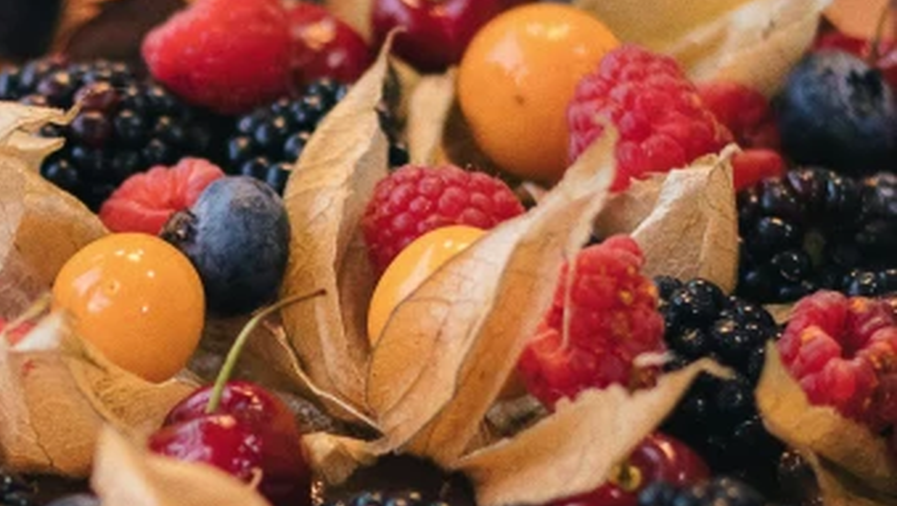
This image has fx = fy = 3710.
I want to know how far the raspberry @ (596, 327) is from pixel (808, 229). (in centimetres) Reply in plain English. Close to 4.9 centimeters.
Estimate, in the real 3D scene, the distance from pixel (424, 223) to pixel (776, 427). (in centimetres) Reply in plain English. roughly 5.5 centimeters
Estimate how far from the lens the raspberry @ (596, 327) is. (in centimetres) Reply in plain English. That's 40.2 centimeters.
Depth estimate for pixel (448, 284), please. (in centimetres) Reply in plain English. Around 40.3 centimeters.
